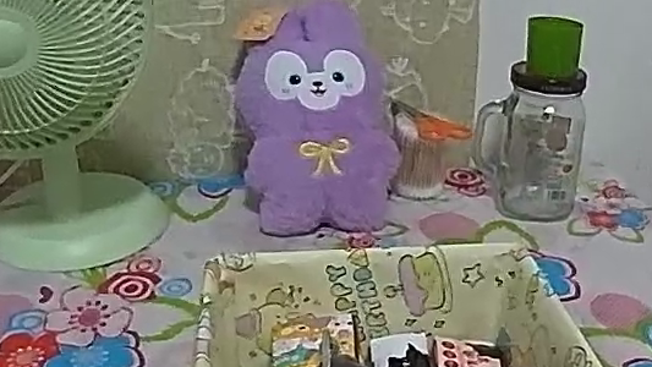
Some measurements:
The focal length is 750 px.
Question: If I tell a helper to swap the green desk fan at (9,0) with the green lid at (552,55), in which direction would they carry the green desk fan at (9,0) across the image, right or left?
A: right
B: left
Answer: A

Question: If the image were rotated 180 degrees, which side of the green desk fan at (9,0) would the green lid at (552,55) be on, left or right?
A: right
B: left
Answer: B

